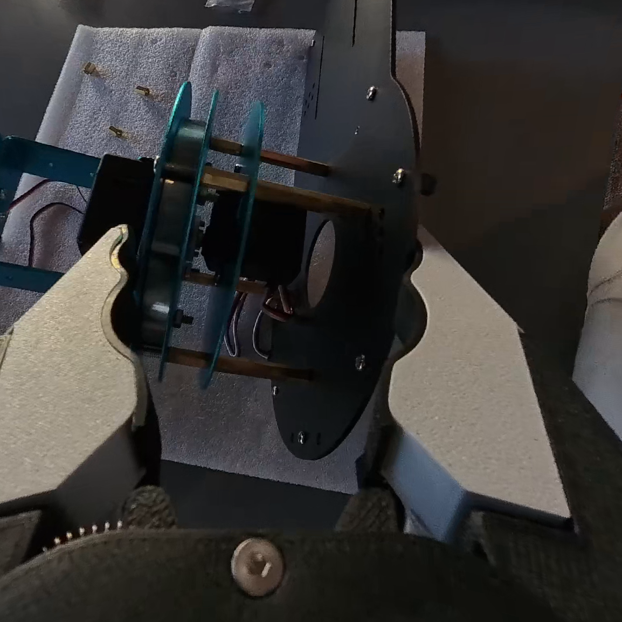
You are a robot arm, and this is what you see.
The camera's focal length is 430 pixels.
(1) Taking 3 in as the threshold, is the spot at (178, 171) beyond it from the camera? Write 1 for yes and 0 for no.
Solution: 1
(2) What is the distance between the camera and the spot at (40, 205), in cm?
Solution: From the lens, the spot at (40, 205) is about 28.5 cm away.
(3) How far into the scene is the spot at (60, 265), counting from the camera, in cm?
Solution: From the viewpoint of this photo, the spot at (60, 265) is 27.5 cm away.
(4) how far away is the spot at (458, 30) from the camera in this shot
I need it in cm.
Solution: The distance between the lens and the spot at (458, 30) is 30.9 cm.
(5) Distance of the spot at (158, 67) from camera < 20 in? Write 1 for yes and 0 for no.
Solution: 1
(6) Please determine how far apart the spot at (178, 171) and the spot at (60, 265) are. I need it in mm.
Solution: In the real scene, the spot at (178, 171) and the spot at (60, 265) are separated by 194 mm, point to point.
